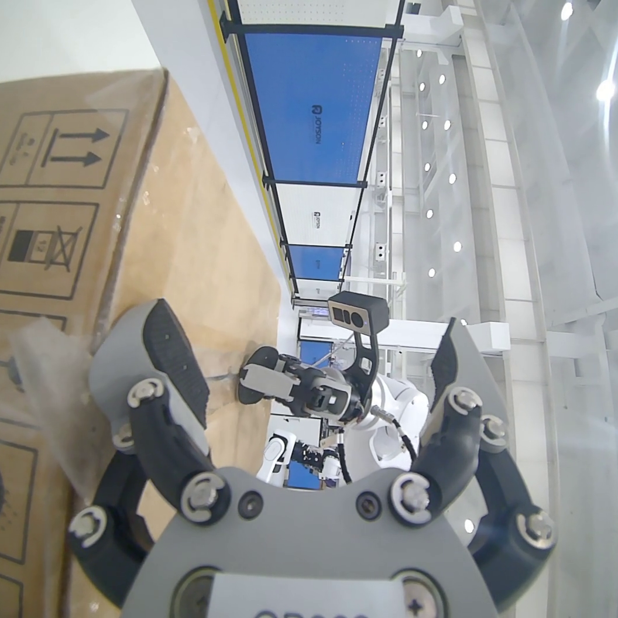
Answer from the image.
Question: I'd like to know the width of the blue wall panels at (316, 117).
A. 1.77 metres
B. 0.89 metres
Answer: B

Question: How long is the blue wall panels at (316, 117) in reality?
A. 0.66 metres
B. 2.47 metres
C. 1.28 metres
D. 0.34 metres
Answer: C

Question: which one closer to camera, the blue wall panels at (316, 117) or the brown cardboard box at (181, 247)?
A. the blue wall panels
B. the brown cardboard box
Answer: B

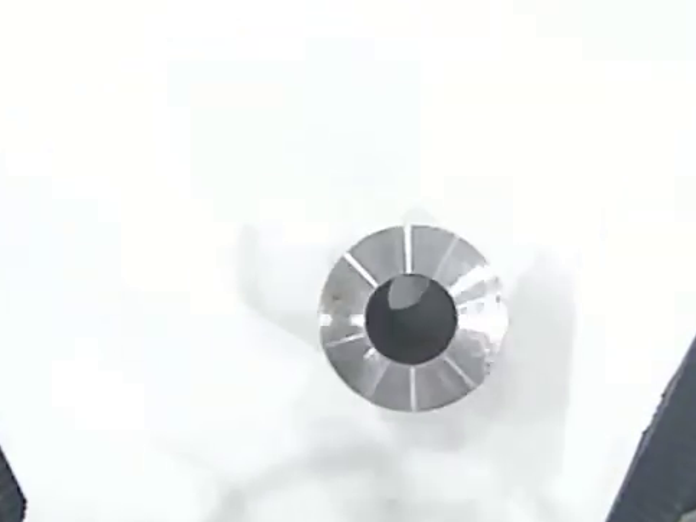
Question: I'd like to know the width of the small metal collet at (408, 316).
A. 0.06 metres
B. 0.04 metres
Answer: B

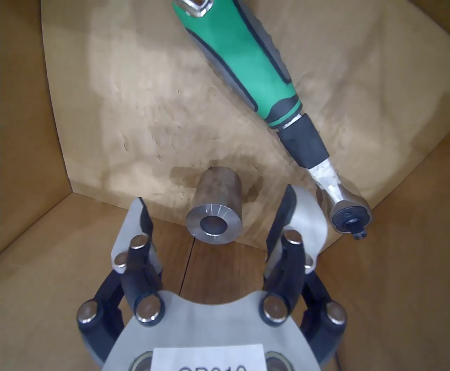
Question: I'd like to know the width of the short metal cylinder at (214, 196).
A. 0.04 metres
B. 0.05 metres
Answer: A

